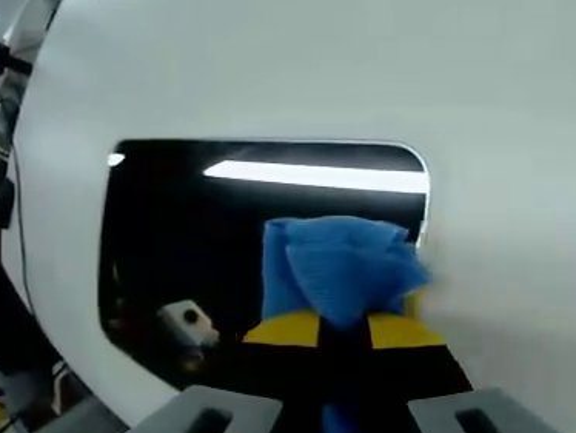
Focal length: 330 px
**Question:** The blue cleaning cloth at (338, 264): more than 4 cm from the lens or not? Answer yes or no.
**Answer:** yes

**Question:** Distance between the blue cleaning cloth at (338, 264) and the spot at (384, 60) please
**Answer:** around 10.0 cm

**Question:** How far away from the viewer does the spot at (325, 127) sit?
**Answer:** around 15.0 cm

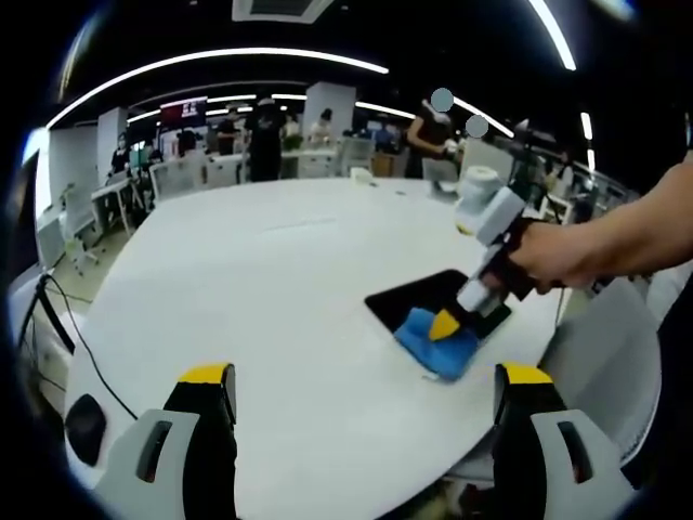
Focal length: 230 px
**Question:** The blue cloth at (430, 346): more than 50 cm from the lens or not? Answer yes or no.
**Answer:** no

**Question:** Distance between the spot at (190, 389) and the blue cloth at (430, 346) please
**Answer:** around 24.2 cm

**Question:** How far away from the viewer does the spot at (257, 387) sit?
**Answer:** around 20.1 cm

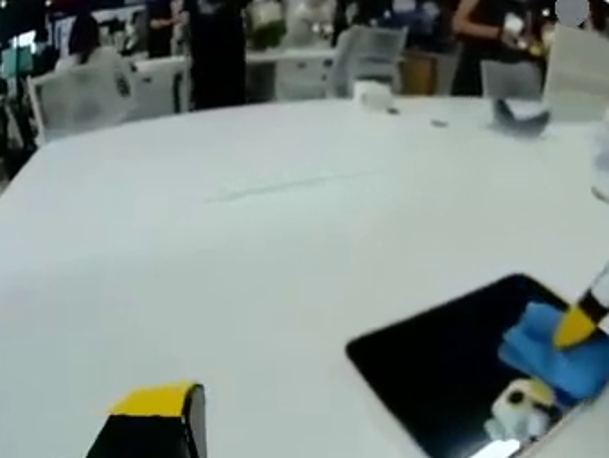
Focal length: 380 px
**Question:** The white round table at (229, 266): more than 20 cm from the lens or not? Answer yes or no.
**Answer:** yes

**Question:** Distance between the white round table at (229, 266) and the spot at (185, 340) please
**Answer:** around 11.4 cm

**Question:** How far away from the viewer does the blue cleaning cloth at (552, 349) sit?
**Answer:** around 25.0 cm

